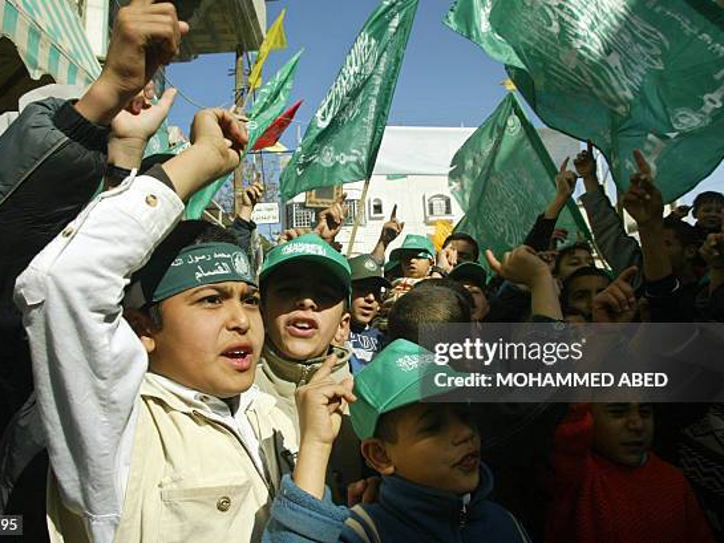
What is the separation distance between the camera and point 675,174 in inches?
104

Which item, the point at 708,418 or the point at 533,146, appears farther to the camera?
the point at 533,146

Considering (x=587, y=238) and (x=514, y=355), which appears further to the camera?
(x=587, y=238)

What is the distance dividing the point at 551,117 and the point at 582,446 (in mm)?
1959

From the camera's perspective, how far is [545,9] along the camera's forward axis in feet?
10.1

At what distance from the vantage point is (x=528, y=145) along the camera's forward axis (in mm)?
4428

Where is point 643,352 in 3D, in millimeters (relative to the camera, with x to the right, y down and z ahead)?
(993, 286, 2092)

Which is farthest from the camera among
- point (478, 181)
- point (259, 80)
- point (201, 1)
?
point (201, 1)

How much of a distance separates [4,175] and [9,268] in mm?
169

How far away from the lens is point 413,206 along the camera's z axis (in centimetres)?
3601

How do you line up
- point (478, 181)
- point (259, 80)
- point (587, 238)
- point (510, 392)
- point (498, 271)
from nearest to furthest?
1. point (510, 392)
2. point (498, 271)
3. point (587, 238)
4. point (478, 181)
5. point (259, 80)

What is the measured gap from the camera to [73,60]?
415cm

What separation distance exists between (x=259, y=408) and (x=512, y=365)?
2.92ft

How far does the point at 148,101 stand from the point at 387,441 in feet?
3.68

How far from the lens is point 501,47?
138 inches

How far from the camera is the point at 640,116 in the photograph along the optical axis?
2.77 meters

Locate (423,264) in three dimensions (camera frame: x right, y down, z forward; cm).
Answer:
(43, -5, 417)

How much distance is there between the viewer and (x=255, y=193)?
150 inches

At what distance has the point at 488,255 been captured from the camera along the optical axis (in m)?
2.48

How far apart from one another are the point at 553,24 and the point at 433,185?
3329cm

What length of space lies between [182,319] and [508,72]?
2.79 meters

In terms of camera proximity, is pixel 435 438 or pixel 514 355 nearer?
pixel 435 438

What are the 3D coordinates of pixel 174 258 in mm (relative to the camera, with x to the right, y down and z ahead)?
(-486, -34, 1502)
